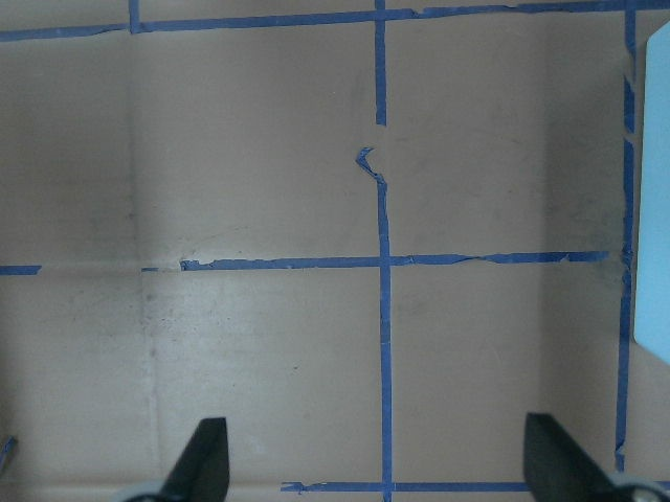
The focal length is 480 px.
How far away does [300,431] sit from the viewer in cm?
51.1

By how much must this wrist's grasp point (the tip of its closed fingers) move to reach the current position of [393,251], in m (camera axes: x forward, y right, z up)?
(0.329, 0.041, 0.056)

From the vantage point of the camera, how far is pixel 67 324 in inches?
20.14

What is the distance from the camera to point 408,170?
48.0cm

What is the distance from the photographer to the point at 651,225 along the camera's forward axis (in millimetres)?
451

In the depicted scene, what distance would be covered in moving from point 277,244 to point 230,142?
11.2cm

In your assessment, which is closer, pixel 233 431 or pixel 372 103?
pixel 372 103

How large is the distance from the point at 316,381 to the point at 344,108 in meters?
0.280

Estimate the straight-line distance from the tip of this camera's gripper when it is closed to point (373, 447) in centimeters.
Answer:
38.0

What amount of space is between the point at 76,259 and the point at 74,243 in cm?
1.8

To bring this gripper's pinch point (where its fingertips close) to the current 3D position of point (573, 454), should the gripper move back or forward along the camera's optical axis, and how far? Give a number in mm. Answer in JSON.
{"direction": "back", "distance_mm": 40}

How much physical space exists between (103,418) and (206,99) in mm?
356

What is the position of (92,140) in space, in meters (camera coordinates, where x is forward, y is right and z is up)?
(0.492, -0.253, 0.109)

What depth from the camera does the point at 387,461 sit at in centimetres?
50.9

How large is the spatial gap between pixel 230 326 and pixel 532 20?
42.4 centimetres

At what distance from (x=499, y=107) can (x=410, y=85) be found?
0.089 meters

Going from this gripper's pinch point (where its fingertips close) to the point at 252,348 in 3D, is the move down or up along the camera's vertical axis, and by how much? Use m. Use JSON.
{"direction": "down", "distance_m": 0.045}

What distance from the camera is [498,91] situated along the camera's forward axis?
46.8cm

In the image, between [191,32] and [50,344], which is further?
[50,344]

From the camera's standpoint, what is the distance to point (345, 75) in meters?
0.474

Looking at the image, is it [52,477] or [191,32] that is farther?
[52,477]

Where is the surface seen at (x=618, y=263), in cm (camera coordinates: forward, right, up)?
(47.8, 27.4, -1.5)

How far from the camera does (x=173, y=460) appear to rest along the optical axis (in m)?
0.521

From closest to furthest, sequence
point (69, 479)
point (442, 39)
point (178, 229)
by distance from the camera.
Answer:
1. point (442, 39)
2. point (178, 229)
3. point (69, 479)

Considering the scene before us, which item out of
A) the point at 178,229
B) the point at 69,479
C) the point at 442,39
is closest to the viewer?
the point at 442,39

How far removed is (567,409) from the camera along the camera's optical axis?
495 mm

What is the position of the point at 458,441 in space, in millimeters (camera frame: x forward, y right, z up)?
(504, 121, -202)
